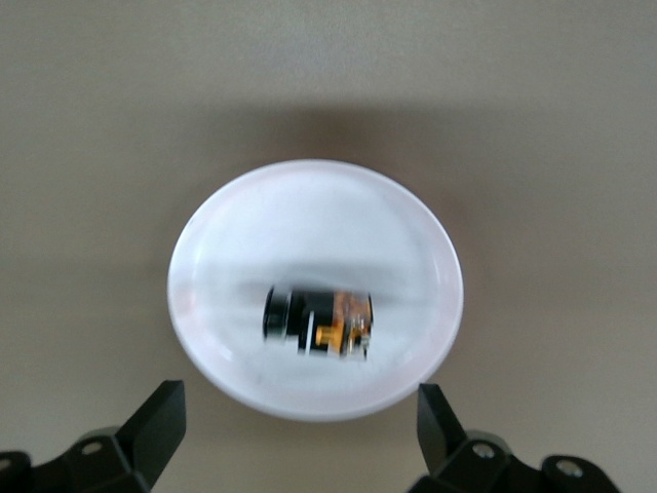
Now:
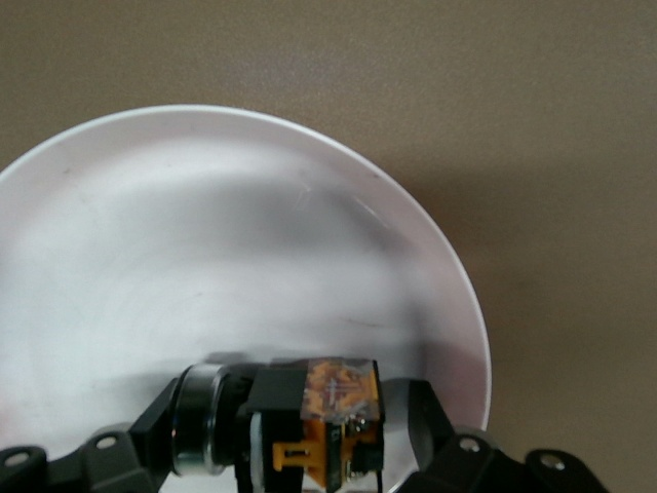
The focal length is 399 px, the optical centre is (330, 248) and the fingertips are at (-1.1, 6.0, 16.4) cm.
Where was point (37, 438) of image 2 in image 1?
[205, 310]
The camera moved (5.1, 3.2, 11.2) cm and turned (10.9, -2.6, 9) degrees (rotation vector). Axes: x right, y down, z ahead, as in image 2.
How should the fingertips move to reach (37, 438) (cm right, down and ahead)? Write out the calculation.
In image 1: (205, 310)
Lens distortion: small
Without the rotation = (205, 310) rotated by (-10.9, 2.6, -9) degrees = (236, 408)
Shift in x = 236 - 37 = 199 px
Pixels from centre = 236 - 330 = -94 px
Depth = (focal length * move right - pixels from centre * move ahead) / shift = (399 * 5.1 - (-94) * 11.2) / 199 = (2034.9 - (-1052.8)) / 199 = 3087.7 / 199 = 15.5 cm
Right of the camera ~ -11.5 cm
Down from the camera ~ 7.5 cm
Offset = (right, down, depth) - fingertips = (-11.5, 7.5, 15.5) - (-1.1, 6.0, 16.4) = (-10.4, 1.5, -0.9) cm
Would the fingertips close on that exact spot? no
